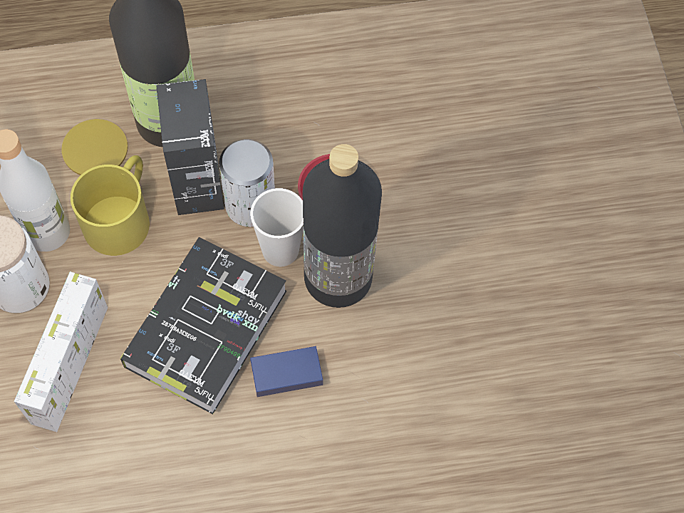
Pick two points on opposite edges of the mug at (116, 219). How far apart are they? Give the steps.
True size ≈ 11.5 cm
Edges: (101, 165), (126, 252)
Size in the image = sqrt((126 - 101)^2 + (252 - 165)^2) = 91 px
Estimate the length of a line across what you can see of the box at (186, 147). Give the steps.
True size ≈ 6.1 cm
Edges: (163, 150), (214, 144)
Size in the image = sqrt((214 - 163)^2 + (150 - 144)^2) = 51 px
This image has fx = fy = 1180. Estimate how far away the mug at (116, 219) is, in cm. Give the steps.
Depth = focal length * true size / size in the image = 1180 * 11.5 / 91 = 149.1 cm
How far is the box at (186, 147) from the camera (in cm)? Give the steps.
Depth = focal length * true size / size in the image = 1180 * 6.1 / 51 = 141.1 cm
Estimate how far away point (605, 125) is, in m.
1.62
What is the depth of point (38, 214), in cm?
143.1
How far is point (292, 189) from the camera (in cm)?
156.7
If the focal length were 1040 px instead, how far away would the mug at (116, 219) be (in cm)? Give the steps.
Depth = focal length * true size / size in the image = 1040 * 11.5 / 91 = 131.4 cm
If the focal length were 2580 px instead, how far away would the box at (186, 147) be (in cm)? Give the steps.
Depth = focal length * true size / size in the image = 2580 * 6.1 / 51 = 308.6 cm
